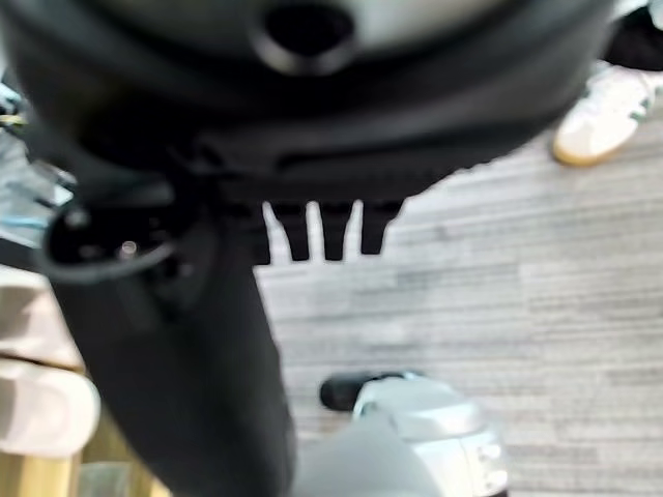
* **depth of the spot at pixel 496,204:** 56.7 cm.
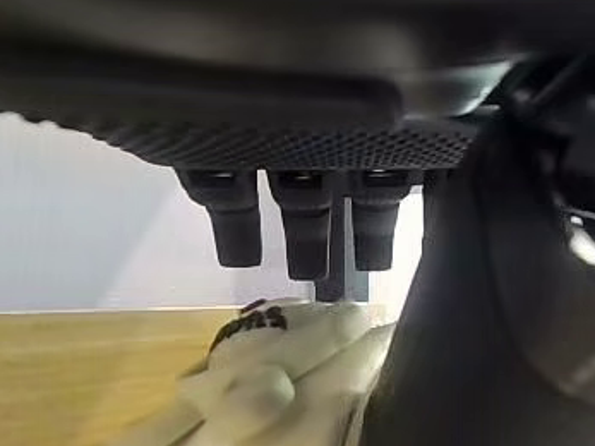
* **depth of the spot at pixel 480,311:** 6.0 cm.
